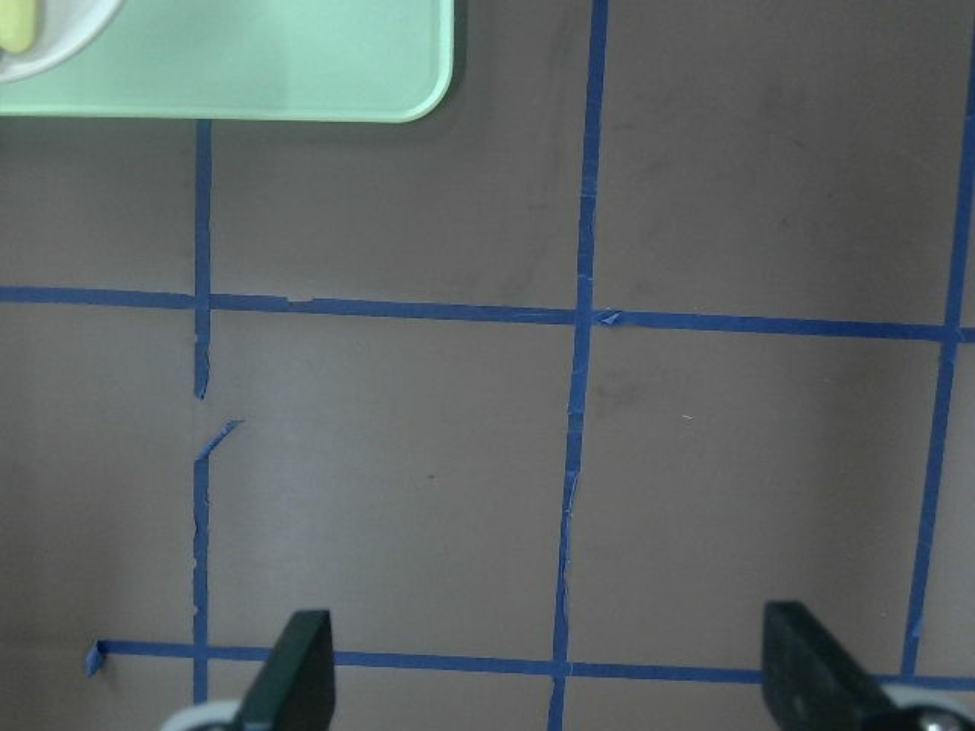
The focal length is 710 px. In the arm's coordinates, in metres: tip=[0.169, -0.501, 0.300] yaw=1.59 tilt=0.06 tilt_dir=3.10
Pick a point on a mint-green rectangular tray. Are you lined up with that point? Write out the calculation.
Mint-green rectangular tray: pixel (194, 60)
Where the gripper would land: (512, 435)
Offset right in the picture ≈ -0.190 m
Offset up in the picture ≈ 0.240 m
Picture right, in the arm's axes = (cos(yaw), sin(yaw)) = (cos(1.59), sin(1.59)) = (-0.019, 1.000)
Picture up, in the arm's axes = (-sin(yaw), cos(yaw)) = (-1.000, -0.019)
Move = offset right × picture right + offset up × picture up = -0.190 × (-0.019, 1.000) + 0.240 × (-1.000, -0.019) = (-0.236, -0.195) m
New position = tip + move = (0.169, -0.501) + (-0.236, -0.195) = (-0.067, -0.696) m
Length of the move = √((-0.236)² + (-0.195)²) = 0.306 m
Lined up (within 0.02 m)? 0.306 ≥ 0.02, so no
